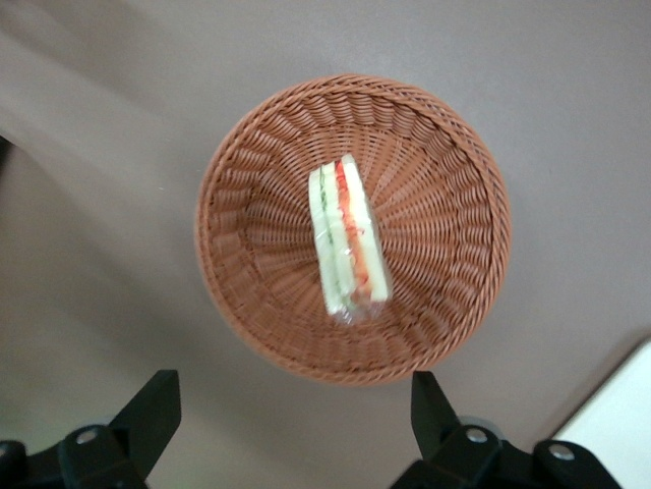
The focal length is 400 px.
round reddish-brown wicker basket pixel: (448, 306)
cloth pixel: not in this picture
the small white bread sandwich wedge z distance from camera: 12.5 in
